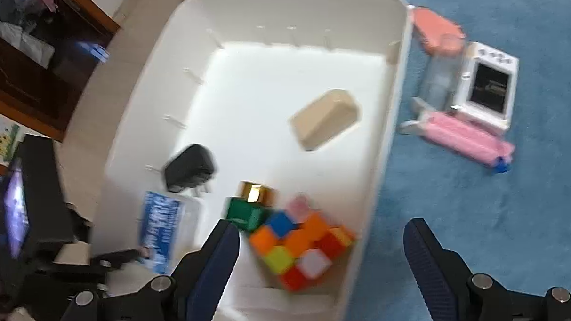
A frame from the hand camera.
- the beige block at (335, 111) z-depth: 9.3 in
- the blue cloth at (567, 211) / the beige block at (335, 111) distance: 9.5 in
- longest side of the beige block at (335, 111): 2.2 in
